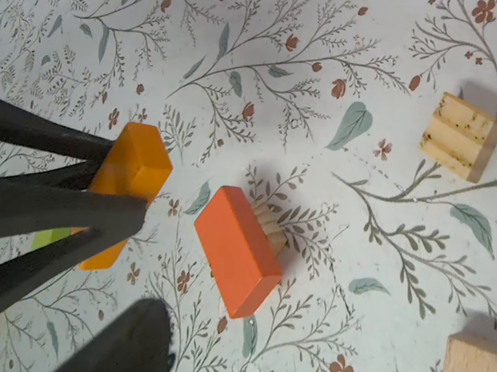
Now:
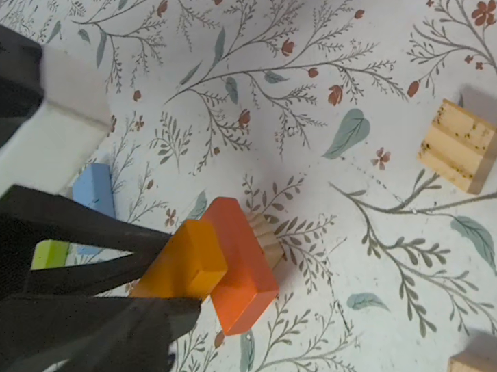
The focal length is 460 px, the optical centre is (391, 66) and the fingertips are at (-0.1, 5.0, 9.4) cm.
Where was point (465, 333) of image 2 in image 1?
[463, 314]
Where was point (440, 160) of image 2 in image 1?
[441, 150]
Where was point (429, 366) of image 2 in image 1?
[428, 346]
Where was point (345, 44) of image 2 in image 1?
[348, 39]
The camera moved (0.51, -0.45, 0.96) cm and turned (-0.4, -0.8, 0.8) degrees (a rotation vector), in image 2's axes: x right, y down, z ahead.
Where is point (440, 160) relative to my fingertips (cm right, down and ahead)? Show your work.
In image 1: (441, 150)
Lens distortion: small
Without the rotation = (441, 150) rotated by (0.4, 0.8, -0.8) degrees = (449, 146)
Shift in y = 146 - 160 = -14 px
Pixels from centre = 146 - 66 = 80 px
Depth = (focal length * move down - pixels from centre * move ahead) / shift = (460 * (-0.45) - 80 * 0.96) / (-14) = (-207 - 76.8) / (-14) = -283.8 / (-14) = 20.3 cm
Right of the camera ~ 2.2 cm
Down from the camera ~ 3.9 cm
From the fingertips = (right, down, depth) - fingertips = (2.2, 3.9, 20.3) - (-0.1, 5.0, 9.4) = (2.3, -1.1, 10.9) cm
Between the fingers? no
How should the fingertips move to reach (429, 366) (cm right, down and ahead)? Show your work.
In image 1: (428, 346)
Lens distortion: small
Without the rotation = (428, 346) rotated by (0.4, 0.8, -0.8) degrees = (438, 341)
Shift in y = 341 - 366 = -25 px
Pixels from centre = 341 - 66 = 275 px
Depth = (focal length * move down - pixels from centre * move ahead) / shift = (460 * (-0.45) - 275 * 0.96) / (-25) = (-207 - 264) / (-25) = -471 / (-25) = 18.8 cm
Right of the camera ~ 1.6 cm
Down from the camera ~ 11.5 cm
From the fingertips = (right, down, depth) - fingertips = (1.6, 11.5, 18.8) - (-0.1, 5.0, 9.4) = (1.7, 6.5, 9.4) cm
Between the fingers? no
